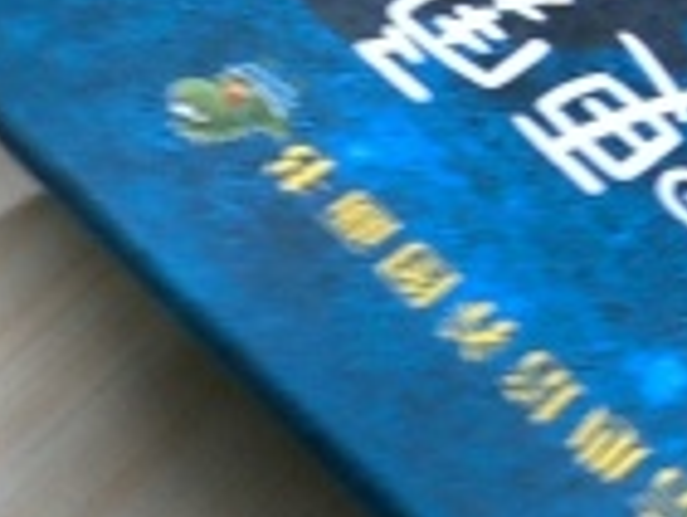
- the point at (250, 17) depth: 5.6 in
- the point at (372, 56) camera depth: 5.5 in
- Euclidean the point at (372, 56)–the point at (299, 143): 0.8 in
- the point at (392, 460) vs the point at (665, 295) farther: the point at (665, 295)
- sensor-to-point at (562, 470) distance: 3.9 in
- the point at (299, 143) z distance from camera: 4.9 in
